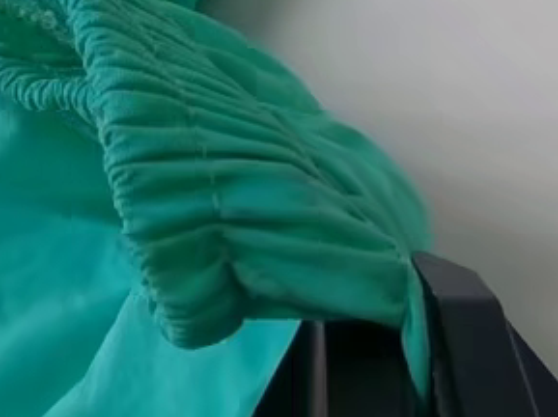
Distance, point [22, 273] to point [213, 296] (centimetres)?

approx. 16.0 cm

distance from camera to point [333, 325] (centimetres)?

approx. 7.0 cm

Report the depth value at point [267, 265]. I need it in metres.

approx. 0.073 m

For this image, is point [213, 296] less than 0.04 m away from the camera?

no

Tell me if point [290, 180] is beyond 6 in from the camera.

no

